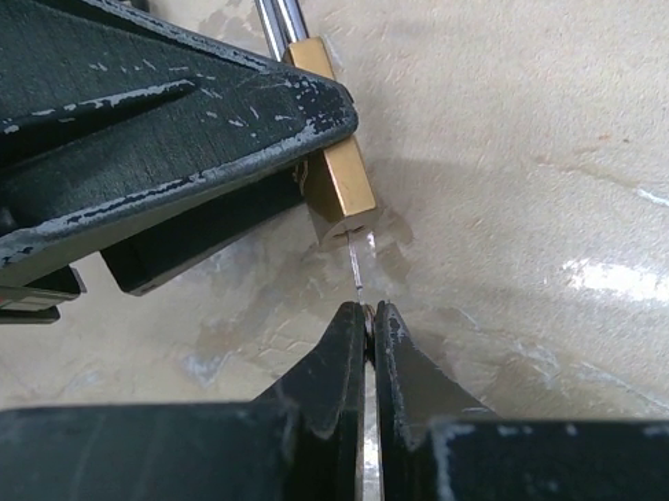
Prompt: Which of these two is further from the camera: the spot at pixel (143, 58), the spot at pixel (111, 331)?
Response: The spot at pixel (111, 331).

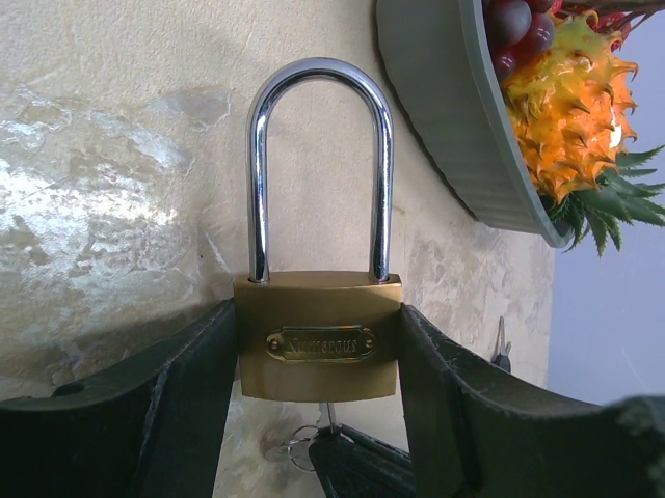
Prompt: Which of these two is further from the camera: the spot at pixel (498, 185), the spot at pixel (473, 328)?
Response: The spot at pixel (473, 328).

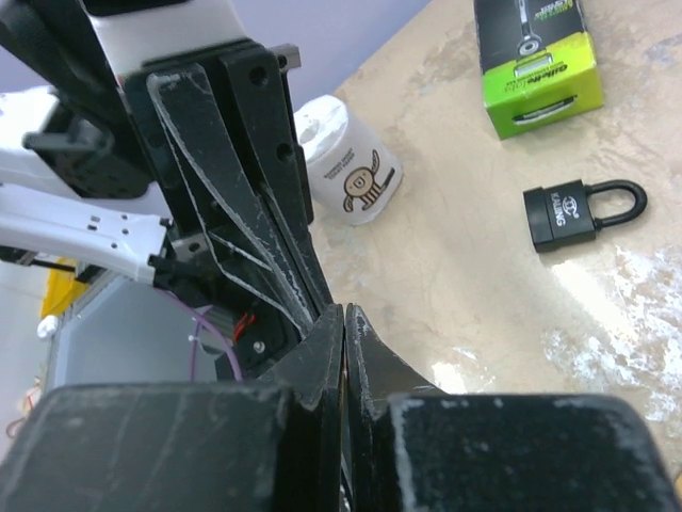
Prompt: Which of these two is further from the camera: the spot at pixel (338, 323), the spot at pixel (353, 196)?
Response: The spot at pixel (353, 196).

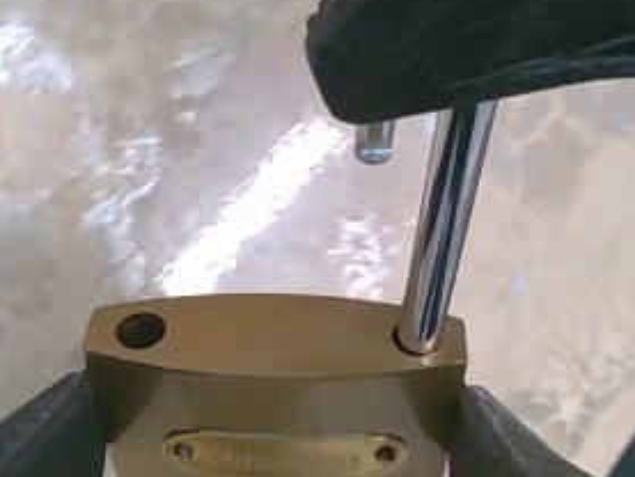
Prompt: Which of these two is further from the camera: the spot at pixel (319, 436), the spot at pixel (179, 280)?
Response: The spot at pixel (179, 280).

